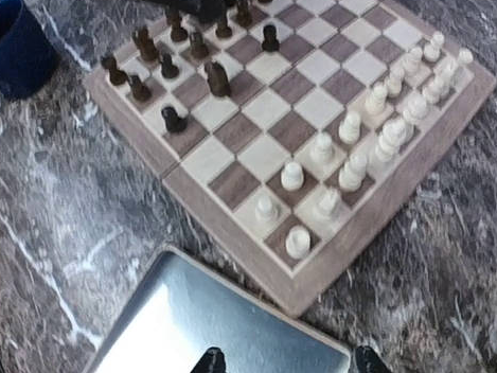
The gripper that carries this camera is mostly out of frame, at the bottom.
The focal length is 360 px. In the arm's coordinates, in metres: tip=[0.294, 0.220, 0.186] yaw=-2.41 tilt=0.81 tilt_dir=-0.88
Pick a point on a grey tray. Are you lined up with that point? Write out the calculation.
Grey tray: pixel (287, 370)
Spot straight below the gripper: (281, 332)
Error right in the image: about 0.004 m
Error up in the image: about -0.029 m
Image right, in the arm's axes = (cos(yaw), sin(yaw)) = (cos(-2.41), sin(-2.41)) = (-0.744, -0.668)
Image up, in the arm's axes = (-sin(yaw), cos(yaw)) = (0.668, -0.744)
Move = error right * image right + error up * image up = 0.004 * (-0.744, -0.668) + (-0.029) * (0.668, -0.744) = (-0.022, 0.019) m
New position = tip + move = (0.294, 0.220) + (-0.022, 0.019) = (0.272, 0.239) m
Length of the move = sqrt((-0.022)^2 + 0.019^2) = 0.029 m
Lined up (within 0.02 m)? 0.029 >= 0.02, so no
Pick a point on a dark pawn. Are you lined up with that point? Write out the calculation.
Dark pawn: pixel (118, 77)
Spot straight below the gripper: (281, 332)
Error right in the image: about -0.145 m
Error up in the image: about 0.203 m
Image right, in the arm's axes = (cos(yaw), sin(yaw)) = (cos(-2.41), sin(-2.41)) = (-0.744, -0.668)
Image up, in the arm's axes = (-sin(yaw), cos(yaw)) = (0.668, -0.744)
Move = error right * image right + error up * image up = -0.145 * (-0.744, -0.668) + 0.203 * (0.668, -0.744) = (0.243, -0.054) m
New position = tip + move = (0.294, 0.220) + (0.243, -0.054) = (0.537, 0.166) m
Length of the move = sqrt(0.243^2 + (-0.054)^2) = 0.249 m
Lined up (within 0.02 m)? 0.249 >= 0.02, so no
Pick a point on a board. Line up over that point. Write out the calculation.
Board: pixel (343, 33)
Spot straight below the gripper: (281, 332)
Error right in the image: about 0.057 m
Error up in the image: about 0.255 m
Image right, in the arm's axes = (cos(yaw), sin(yaw)) = (cos(-2.41), sin(-2.41)) = (-0.744, -0.668)
Image up, in the arm's axes = (-sin(yaw), cos(yaw)) = (0.668, -0.744)
Move = error right * image right + error up * image up = 0.057 * (-0.744, -0.668) + 0.255 * (0.668, -0.744) = (0.128, -0.228) m
New position = tip + move = (0.294, 0.220) + (0.128, -0.228) = (0.422, -0.008) m
Length of the move = sqrt(0.128^2 + (-0.228)^2) = 0.261 m
Lined up already (within 0.02 m)? 0.261 >= 0.02, so no
